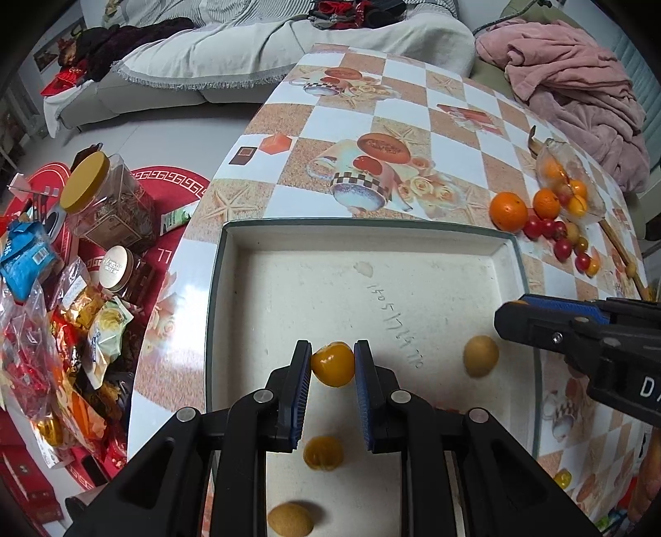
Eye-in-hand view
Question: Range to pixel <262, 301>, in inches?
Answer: Approx. 6.3 in

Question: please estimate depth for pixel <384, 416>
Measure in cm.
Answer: Approx. 7.3 cm

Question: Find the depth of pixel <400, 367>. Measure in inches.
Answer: Approx. 5.9 in

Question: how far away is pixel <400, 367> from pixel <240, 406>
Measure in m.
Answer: Approx. 0.109 m

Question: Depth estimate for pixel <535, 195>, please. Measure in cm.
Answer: Approx. 20.6 cm

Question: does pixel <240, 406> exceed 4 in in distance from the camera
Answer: No

